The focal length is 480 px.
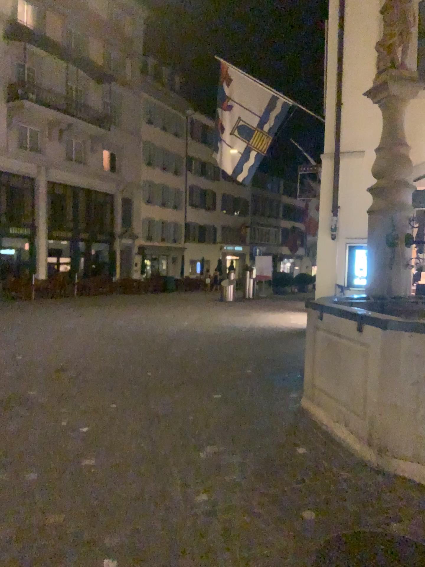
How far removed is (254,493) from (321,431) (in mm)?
1202

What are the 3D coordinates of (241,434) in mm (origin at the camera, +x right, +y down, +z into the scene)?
(258, 1365, 4141)

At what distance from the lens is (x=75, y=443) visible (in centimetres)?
399

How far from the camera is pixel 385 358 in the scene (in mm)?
3500

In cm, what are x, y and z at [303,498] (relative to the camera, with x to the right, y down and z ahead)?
(60, 145, 312)

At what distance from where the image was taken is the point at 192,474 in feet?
11.4

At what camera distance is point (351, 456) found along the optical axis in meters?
3.69

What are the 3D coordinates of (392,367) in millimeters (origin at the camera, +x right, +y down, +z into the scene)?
(1304, 654, 3441)

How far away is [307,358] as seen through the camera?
4.82 metres

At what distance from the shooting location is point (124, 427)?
430cm

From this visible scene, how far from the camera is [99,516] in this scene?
2.92 meters

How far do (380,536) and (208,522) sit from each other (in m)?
1.00

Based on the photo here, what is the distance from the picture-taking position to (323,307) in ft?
14.9

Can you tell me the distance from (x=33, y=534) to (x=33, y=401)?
7.37 ft

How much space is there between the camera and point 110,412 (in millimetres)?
4625
